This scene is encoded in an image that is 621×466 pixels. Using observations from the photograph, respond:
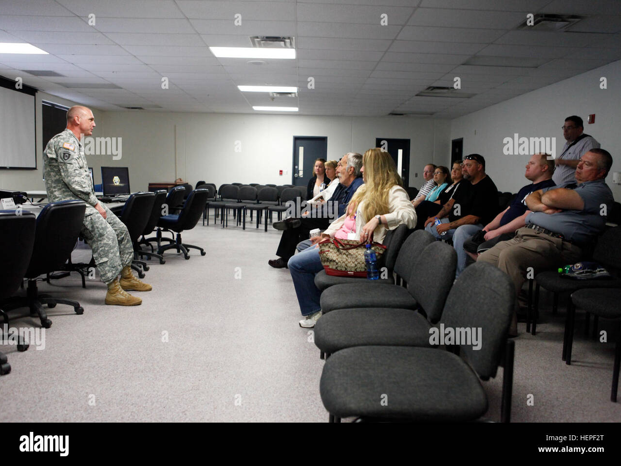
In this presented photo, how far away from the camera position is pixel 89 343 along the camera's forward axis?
2.66 m

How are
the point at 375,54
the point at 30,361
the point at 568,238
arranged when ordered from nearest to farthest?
the point at 30,361, the point at 568,238, the point at 375,54

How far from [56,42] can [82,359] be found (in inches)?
188

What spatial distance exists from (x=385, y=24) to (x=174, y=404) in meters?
4.19

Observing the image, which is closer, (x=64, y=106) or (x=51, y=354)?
(x=51, y=354)

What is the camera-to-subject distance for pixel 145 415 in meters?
1.84

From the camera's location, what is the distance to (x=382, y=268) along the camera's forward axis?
8.83 feet

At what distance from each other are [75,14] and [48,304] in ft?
10.2

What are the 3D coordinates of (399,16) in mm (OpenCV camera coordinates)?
(888, -2168, 4333)

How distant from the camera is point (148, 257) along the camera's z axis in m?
5.27

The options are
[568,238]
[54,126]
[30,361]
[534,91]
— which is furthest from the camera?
[54,126]

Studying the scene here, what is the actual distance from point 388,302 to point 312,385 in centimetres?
56

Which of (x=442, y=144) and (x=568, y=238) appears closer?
(x=568, y=238)

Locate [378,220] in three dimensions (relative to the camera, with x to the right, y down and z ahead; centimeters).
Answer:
(41, -8, 263)

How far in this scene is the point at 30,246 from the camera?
2442 mm

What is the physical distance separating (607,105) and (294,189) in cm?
540

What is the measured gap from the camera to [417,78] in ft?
22.7

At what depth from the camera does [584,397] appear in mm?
2098

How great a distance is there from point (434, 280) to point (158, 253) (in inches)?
166

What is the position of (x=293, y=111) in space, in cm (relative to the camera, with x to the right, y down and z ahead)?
(-44, -315, 1126)

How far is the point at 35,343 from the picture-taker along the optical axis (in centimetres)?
264

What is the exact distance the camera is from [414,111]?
10540 mm

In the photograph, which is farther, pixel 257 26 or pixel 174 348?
pixel 257 26
